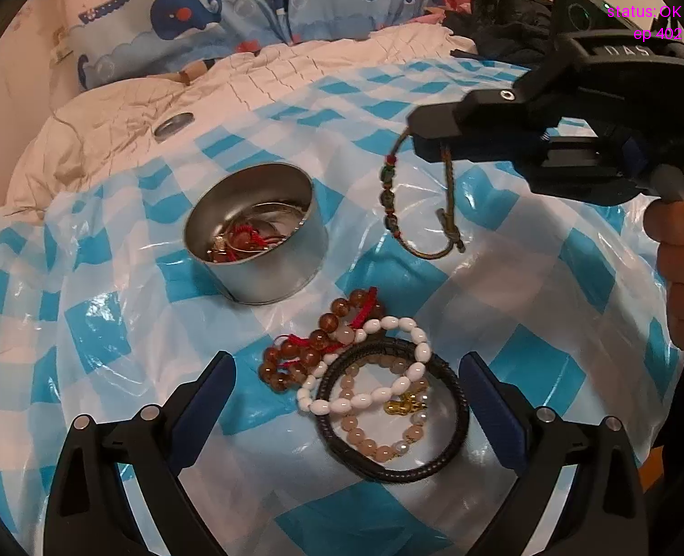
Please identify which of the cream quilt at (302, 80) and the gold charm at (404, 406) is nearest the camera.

The gold charm.

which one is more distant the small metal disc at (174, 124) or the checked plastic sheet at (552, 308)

The small metal disc.

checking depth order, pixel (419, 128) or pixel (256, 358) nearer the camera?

Pixel (419, 128).

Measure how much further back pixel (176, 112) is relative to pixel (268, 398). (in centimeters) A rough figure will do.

39 centimetres.

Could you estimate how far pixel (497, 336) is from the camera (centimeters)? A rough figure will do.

14 centimetres.

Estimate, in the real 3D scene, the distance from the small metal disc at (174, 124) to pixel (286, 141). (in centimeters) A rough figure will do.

39 centimetres.

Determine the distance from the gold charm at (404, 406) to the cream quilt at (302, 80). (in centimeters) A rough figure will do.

70 centimetres.

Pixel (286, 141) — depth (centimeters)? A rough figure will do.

32 centimetres.

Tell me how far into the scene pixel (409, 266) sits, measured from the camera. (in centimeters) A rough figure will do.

18 centimetres.

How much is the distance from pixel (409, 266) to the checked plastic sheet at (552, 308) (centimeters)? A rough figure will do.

10 centimetres.

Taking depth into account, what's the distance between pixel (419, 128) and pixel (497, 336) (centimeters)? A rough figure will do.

12 centimetres.

